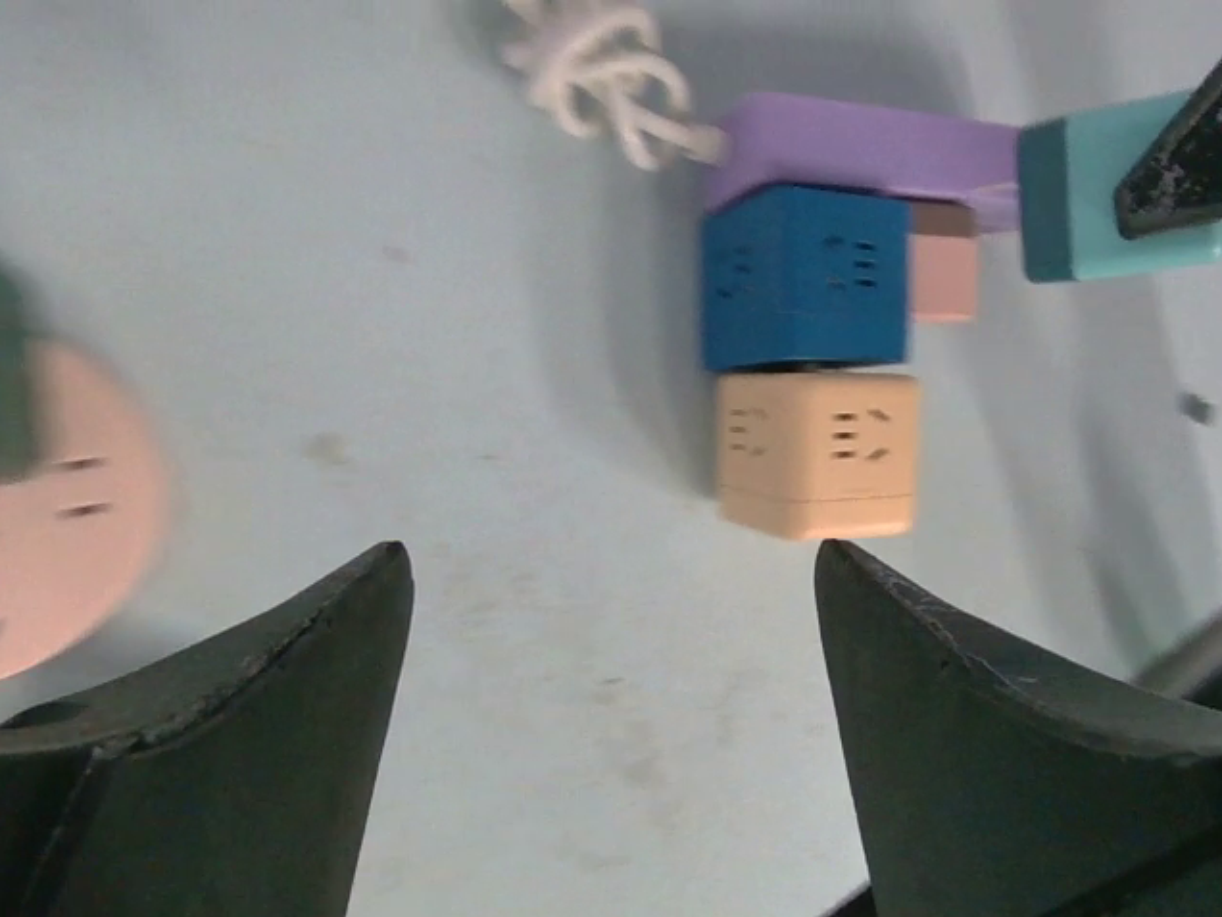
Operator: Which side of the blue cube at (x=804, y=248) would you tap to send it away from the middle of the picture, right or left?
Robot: Left
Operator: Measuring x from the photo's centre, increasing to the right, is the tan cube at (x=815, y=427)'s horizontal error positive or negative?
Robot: Positive
